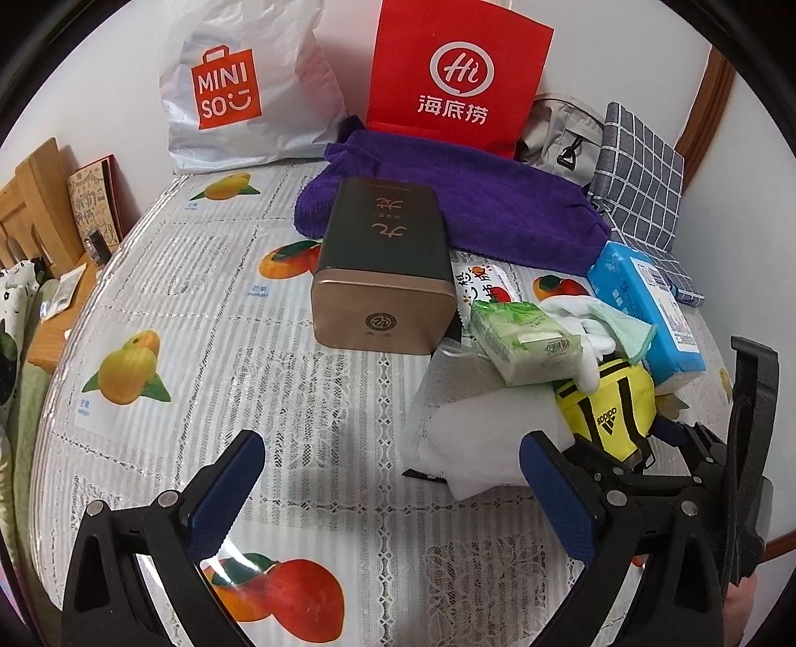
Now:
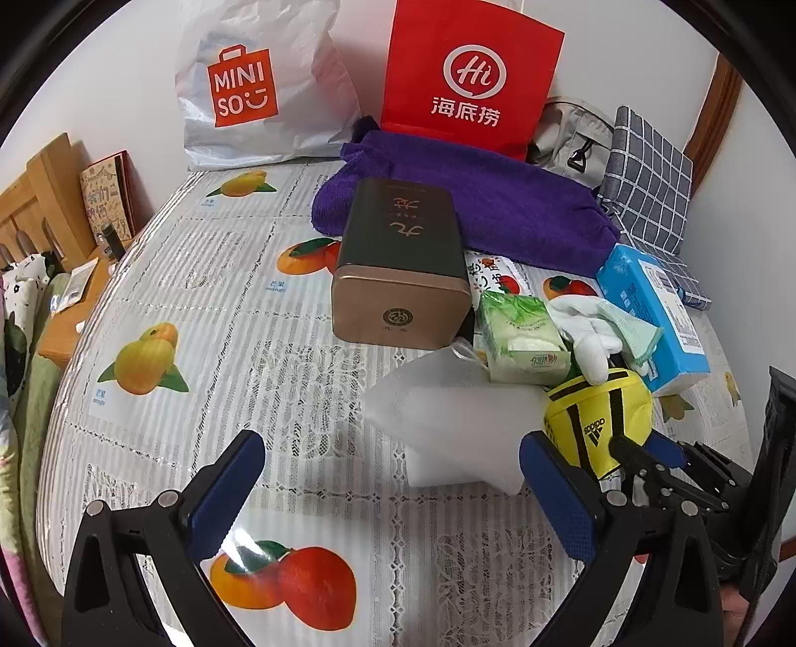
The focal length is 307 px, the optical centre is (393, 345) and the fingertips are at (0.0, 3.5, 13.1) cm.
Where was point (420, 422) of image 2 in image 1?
[407, 429]
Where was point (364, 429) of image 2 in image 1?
[348, 438]
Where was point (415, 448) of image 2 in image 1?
[401, 456]
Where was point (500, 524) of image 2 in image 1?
[490, 533]
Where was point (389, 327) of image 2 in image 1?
[372, 332]
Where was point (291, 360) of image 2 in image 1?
[273, 367]
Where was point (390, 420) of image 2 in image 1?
[375, 428]
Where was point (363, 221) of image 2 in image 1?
[345, 222]
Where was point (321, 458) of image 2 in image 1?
[305, 468]
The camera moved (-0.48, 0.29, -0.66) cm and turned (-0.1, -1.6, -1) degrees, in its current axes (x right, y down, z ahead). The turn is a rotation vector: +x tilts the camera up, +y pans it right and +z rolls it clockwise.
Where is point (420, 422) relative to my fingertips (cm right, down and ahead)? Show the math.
Same point in image 1: (407, 429)
Lens distortion: small
Corrected for the turn = (407, 429) rotated by (0.1, 1.6, 1) degrees = (414, 429)
Parallax in y = 429 − 422 = 7 px, too small to triangulate
Depth ≈ 17.0 cm
Right of the camera = (x − centre x) × depth ÷ focal length = (420 − 393) × 17.0 ÷ 307 = 1.5 cm
Down from the camera = (y − centre y) × depth ÷ focal length = (422 − 345) × 17.0 ÷ 307 = 4.3 cm
Offset = (right, down, depth) − fingertips = (1.5, 4.3, 17.0) − (0.0, 3.5, 13.1) = (1.5, 0.8, 3.9) cm
If I closed now, would that point be between the fingertips? no
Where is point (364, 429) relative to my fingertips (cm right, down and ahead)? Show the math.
Same point in image 1: (348, 438)
Lens distortion: small
Corrected for the turn = (348, 438) rotated by (0.1, 1.6, 1) degrees = (355, 436)
Parallax in x = 355 − 364 = -9 px, too small to triangulate
Depth ≈ 17.7 cm
Right of the camera = (x − centre x) × depth ÷ focal length = (364 − 393) × 17.7 ÷ 307 = -1.7 cm
Down from the camera = (y − centre y) × depth ÷ focal length = (429 − 345) × 17.7 ÷ 307 = 4.8 cm
Offset = (right, down, depth) − fingertips = (-1.7, 4.8, 17.7) − (0.0, 3.5, 13.1) = (-1.7, 1.3, 4.6) cm
If I closed now, would that point be between the fingertips? no
